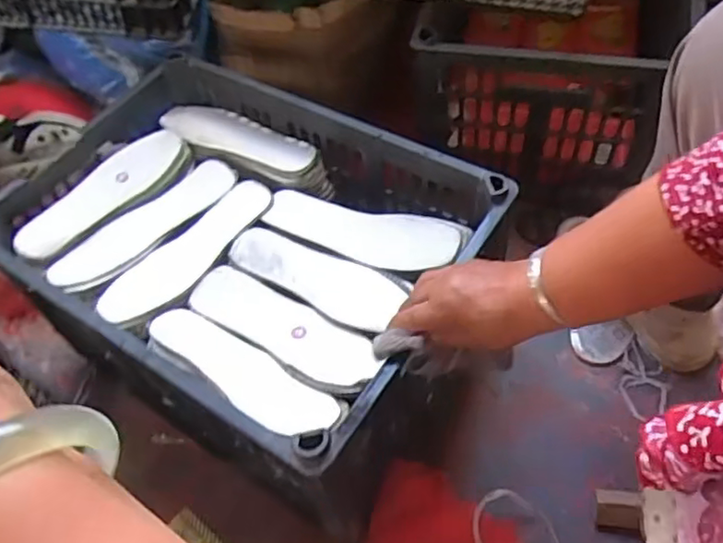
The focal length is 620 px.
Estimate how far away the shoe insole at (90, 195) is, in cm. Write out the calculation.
Edge pixels: (14, 249), (183, 141)
Real size ≈ 23.9 cm
Size in pixels = √((183 - 14)² + (249 - 141)²) = 201 px
Distance from the camera = focal length × real size / size in pixels = 620 × 23.9 / 201 = 73.7 cm
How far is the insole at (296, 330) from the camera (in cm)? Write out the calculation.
Edge pixels: (196, 285), (372, 378)
Real size ≈ 19.7 cm
Size in pixels = √((372 - 196)² + (378 - 285)²) = 199 px
Distance from the camera = focal length × real size / size in pixels = 620 × 19.7 / 199 = 61.4 cm
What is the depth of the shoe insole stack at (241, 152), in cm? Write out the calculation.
Edge pixels: (158, 122), (332, 186)
Real size ≈ 23.8 cm
Size in pixels = √((332 - 158)² + (186 - 122)²) = 185 px
Distance from the camera = focal length × real size / size in pixels = 620 × 23.8 / 185 = 79.8 cm
